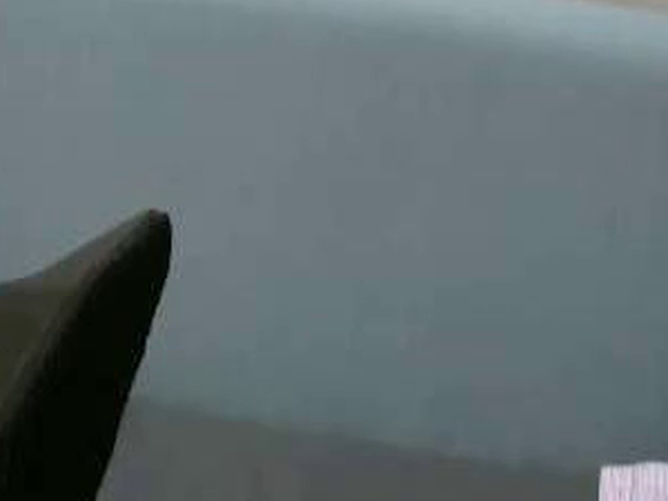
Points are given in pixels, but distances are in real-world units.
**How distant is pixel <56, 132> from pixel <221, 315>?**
~9.0 inches

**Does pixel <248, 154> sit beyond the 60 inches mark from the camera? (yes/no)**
no

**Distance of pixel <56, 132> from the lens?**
~31.4 inches

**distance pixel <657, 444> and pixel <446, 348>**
~9.7 inches

